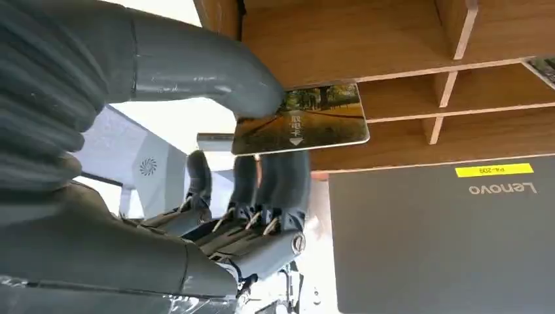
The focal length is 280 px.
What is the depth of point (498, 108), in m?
0.136
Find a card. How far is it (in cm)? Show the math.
Position in the image: (319, 120)
Edges: (235, 127), (363, 112)
Span in pixels = sqrt((363 - 235)^2 + (127 - 112)^2) = 129 px
Real span: about 5.4 cm
Distance = focal length * real span / span in pixels = 280 * 5.4 / 129 = 11.7 cm
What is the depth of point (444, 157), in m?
0.158
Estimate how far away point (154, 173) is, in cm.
159.7
